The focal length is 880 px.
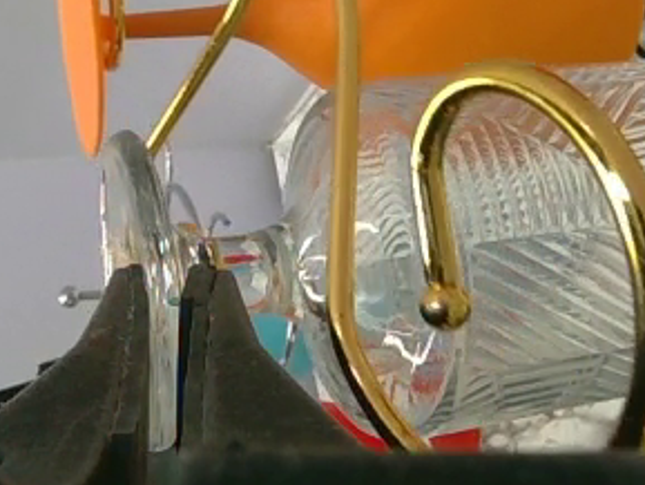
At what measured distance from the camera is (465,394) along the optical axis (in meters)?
0.155

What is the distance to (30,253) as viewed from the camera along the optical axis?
0.945m

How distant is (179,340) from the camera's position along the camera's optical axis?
11.0 cm

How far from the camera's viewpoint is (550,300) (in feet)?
0.501

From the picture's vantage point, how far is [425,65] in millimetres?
258

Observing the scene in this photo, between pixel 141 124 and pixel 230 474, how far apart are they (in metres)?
0.956

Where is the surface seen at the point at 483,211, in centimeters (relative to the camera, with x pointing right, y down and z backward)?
(2.7, -0.6, -15.1)

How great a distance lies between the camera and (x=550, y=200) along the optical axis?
155mm

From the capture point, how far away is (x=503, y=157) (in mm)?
156

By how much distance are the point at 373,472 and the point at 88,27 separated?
0.211 meters

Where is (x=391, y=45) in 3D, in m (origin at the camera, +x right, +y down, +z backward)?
(0.020, -0.057, -0.255)

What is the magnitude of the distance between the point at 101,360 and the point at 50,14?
0.669m

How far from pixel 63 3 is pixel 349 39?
15.5 cm

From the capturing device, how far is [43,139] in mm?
937

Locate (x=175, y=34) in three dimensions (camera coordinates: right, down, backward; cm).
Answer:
(-4.3, -6.1, -25.1)

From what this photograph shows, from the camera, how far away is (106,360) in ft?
0.331

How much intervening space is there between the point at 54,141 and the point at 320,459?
96.6cm
